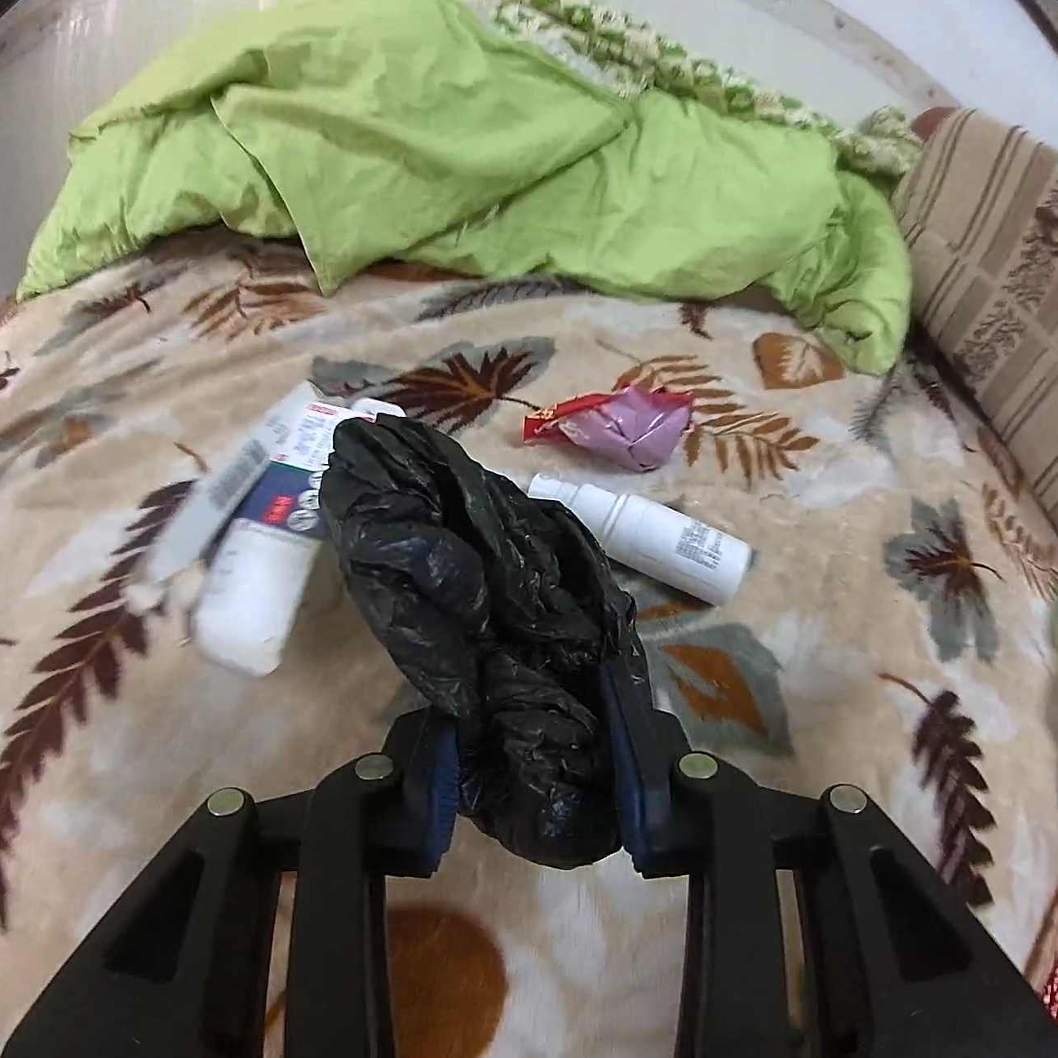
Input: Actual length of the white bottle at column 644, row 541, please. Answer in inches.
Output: 4.0in end to end.
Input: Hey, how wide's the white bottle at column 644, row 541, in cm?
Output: Approximately 2.9cm.
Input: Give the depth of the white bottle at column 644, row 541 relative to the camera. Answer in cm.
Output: Maybe 20.0cm.
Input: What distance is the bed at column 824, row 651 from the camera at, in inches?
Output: Looks like 7.9in.
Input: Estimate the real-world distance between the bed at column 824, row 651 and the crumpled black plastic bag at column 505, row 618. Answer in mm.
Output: Roughly 171mm in a straight line.
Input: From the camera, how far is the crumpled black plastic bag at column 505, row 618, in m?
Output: 0.107m, roughly.
